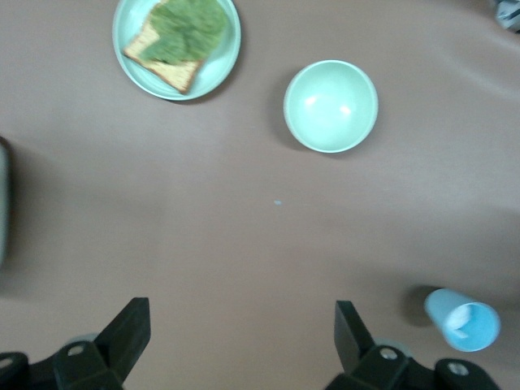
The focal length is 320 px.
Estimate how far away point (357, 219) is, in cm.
53.4
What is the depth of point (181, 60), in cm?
48.9
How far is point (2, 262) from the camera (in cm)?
56.3
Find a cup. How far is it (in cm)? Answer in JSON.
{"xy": [468, 322], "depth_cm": 50.0}
